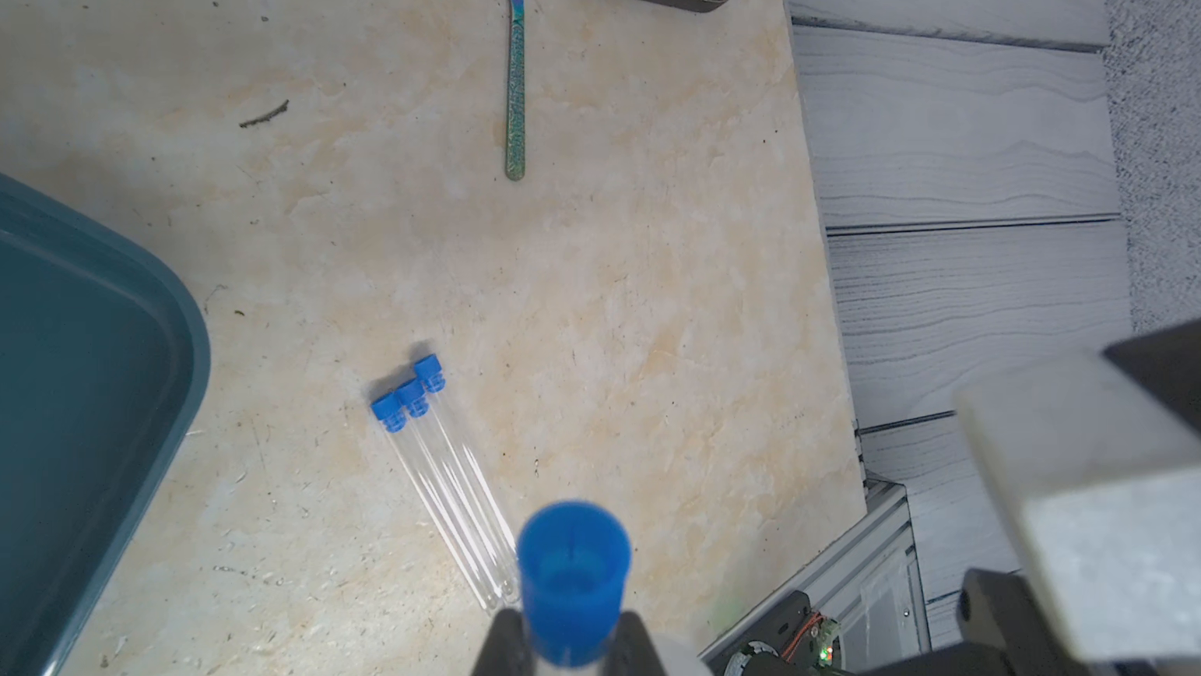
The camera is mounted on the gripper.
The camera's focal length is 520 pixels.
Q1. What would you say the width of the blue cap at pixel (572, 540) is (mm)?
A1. 14 millimetres

